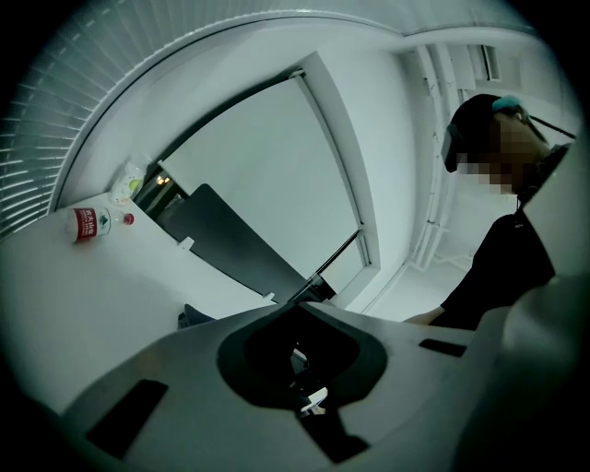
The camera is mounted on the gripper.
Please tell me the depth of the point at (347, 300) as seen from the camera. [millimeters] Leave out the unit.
1499
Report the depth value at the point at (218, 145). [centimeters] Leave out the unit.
49.7
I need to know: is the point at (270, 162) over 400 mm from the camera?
Yep.
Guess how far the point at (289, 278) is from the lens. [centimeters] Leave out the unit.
78.4
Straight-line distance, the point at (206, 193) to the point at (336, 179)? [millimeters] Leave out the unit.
760
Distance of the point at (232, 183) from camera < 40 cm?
Nope.
